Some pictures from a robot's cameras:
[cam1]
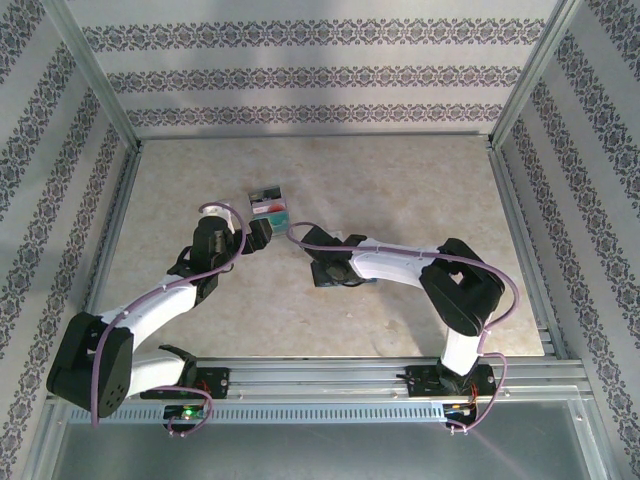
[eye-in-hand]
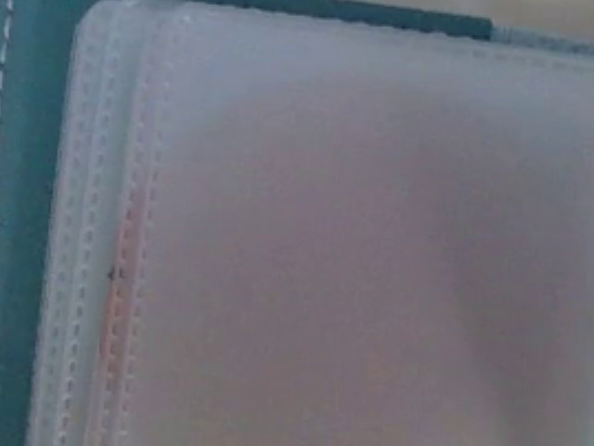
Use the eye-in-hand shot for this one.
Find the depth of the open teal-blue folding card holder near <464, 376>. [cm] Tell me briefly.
9.2cm, roughly.
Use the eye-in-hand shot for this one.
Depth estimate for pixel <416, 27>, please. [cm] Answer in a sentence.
I'd say 10.7cm.
